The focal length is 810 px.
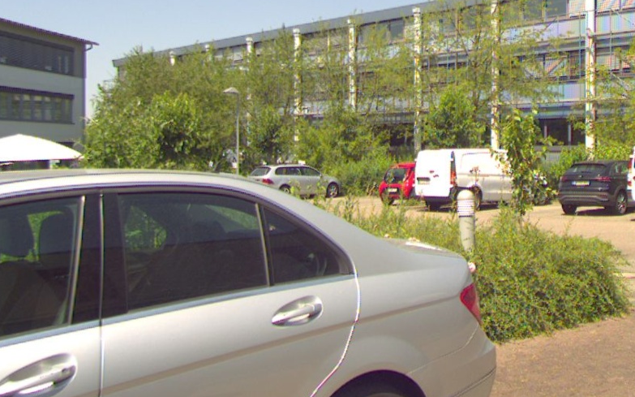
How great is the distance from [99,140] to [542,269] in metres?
6.89

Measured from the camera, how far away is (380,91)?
45898 mm

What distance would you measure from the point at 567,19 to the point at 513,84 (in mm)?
7828

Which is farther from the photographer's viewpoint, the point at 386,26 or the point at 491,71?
the point at 386,26

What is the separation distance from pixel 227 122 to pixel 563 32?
1844 centimetres

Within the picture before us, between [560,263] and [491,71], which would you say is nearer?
[560,263]

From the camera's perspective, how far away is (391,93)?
44791mm

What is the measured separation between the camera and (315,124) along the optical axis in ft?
167

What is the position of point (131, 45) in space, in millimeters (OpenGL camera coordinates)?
(-11189, 8948, -49398)

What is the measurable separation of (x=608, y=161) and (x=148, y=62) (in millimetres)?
34240

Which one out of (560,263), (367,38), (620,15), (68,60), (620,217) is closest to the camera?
(560,263)

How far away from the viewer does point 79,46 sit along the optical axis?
5803cm

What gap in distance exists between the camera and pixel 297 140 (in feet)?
145

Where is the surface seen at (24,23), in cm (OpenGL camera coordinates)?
(-1776, 1028, -5003)

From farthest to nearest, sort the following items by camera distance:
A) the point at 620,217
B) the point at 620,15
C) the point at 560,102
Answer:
1. the point at 560,102
2. the point at 620,15
3. the point at 620,217

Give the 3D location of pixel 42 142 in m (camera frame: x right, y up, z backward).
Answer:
(-8.85, 1.78, -26.83)

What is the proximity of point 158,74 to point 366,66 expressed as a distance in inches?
494

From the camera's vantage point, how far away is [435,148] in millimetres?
24594

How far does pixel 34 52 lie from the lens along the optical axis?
52.8m

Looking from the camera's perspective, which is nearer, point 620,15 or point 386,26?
point 620,15

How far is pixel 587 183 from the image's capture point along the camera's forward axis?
70.4ft

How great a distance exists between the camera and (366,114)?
44737 millimetres

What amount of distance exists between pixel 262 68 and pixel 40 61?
1704cm
